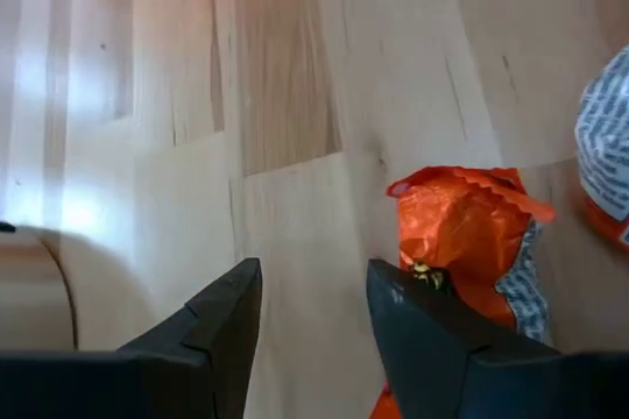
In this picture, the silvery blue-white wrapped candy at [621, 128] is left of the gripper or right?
right
